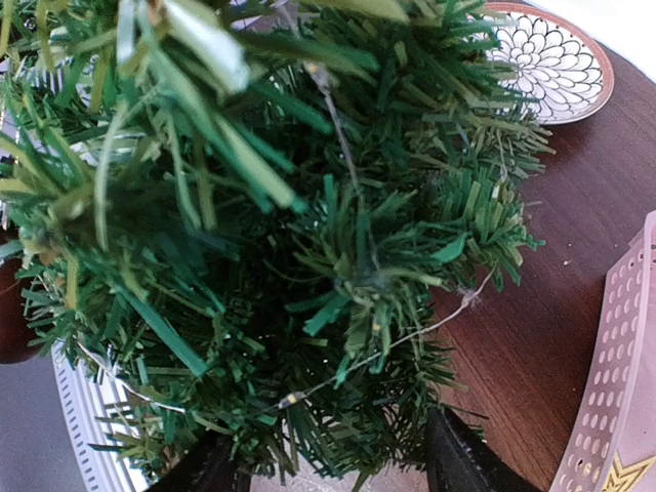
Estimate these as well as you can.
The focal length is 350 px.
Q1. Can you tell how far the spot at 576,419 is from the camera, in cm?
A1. Approximately 18.4cm.

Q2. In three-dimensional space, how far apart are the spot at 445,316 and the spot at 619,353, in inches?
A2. The distance is about 5.2in.

